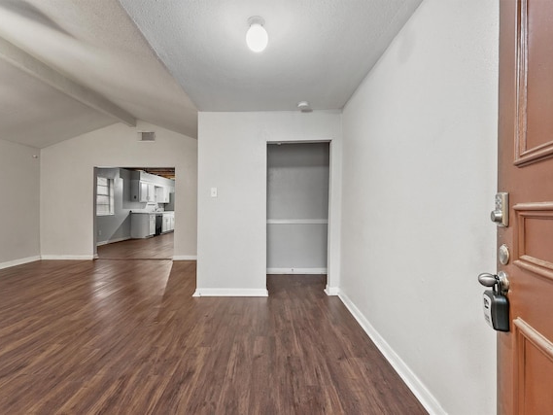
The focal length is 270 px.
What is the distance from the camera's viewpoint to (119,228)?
7.91m

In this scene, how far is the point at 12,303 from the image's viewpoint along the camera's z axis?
9.40 feet

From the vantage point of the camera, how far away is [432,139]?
1425 mm

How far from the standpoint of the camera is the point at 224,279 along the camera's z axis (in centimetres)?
325

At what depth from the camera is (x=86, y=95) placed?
3.74 metres

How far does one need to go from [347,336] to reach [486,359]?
1302 mm

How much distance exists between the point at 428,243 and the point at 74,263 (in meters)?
5.88

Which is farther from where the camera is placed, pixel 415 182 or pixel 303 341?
pixel 303 341

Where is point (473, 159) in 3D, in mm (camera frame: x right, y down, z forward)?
(795, -192, 1125)

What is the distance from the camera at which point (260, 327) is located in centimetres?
243

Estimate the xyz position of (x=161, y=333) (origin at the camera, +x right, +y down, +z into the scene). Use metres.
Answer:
(-0.97, 1.07, 2.25)

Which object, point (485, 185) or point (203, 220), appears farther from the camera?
point (203, 220)

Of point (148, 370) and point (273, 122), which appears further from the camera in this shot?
point (273, 122)

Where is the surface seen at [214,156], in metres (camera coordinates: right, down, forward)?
(-0.75, -0.61, 3.21)

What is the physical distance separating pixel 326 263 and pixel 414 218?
294 cm

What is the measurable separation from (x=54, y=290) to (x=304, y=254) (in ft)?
11.4

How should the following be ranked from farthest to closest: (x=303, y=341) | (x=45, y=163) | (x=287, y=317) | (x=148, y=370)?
(x=45, y=163)
(x=287, y=317)
(x=303, y=341)
(x=148, y=370)

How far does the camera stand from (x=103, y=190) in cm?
726

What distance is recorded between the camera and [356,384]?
1.65 m

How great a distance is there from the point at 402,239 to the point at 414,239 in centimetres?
14

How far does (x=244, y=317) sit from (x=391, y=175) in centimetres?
185

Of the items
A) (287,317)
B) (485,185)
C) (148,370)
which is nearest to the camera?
(485,185)

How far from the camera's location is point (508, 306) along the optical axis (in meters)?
0.75
